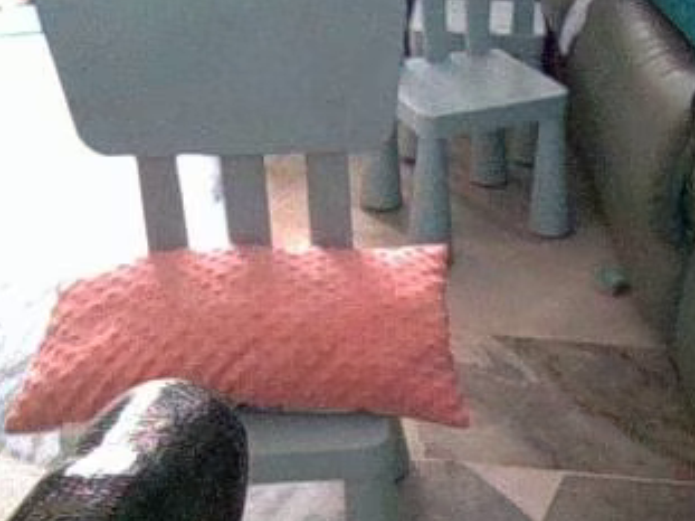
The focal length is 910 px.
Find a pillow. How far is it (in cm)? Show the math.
Pixel: (278, 327)
Opposite edges: (42, 340), (447, 336)
Size in the image = √((447 - 42)² + (340 - 336)²) = 405 px
Actual size ≈ 40.5 cm
Distance from the camera = focal length × actual size / size in the image = 910 × 40.5 / 405 = 91.0 cm
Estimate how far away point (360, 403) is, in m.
0.878
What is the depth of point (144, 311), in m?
0.907
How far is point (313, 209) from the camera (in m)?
1.035
